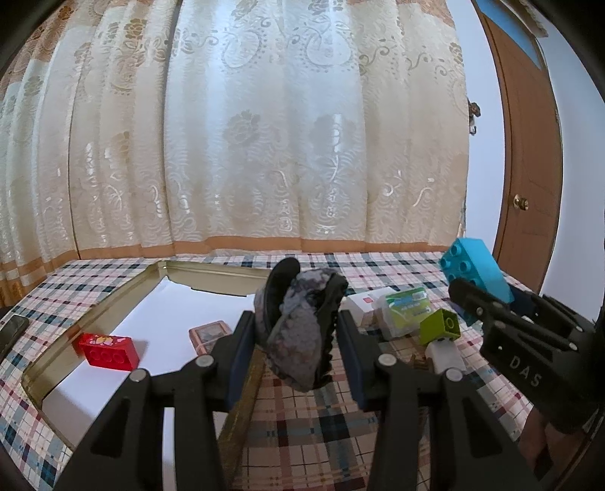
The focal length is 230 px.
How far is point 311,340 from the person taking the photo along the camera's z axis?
0.104 m

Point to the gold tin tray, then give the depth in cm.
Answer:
(125, 291), 23.9 cm

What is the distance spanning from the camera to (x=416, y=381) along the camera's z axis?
0.211 ft

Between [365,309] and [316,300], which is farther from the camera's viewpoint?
[365,309]

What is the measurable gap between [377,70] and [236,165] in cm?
39.2

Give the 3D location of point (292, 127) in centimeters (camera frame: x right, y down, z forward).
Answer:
(-0.8, -25.9, 40.3)

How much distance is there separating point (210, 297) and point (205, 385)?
26.8 cm

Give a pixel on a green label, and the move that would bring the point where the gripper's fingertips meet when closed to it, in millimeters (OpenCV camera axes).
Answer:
[407, 308], offset (133, 25, 120)

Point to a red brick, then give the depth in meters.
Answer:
[108, 351], 0.155 meters

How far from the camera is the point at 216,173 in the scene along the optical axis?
1.428 feet

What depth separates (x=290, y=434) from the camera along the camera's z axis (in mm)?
142

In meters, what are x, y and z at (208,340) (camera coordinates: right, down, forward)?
(-0.087, 0.082, 0.208)

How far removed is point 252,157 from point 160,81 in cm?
27.0

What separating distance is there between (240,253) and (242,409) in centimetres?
38.3

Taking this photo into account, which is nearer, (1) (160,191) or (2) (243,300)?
(2) (243,300)

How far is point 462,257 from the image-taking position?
0.142 m

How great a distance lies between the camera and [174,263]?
1.056 ft

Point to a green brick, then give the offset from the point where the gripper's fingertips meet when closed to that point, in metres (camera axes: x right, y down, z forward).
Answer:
[441, 325], offset (0.154, 0.036, 0.072)

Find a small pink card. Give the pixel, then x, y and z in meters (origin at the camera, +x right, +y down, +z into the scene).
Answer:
(210, 334), at (-0.088, 0.078, 0.217)

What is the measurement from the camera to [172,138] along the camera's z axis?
1.178 ft

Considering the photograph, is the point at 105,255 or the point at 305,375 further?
the point at 105,255

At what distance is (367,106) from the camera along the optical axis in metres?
0.415
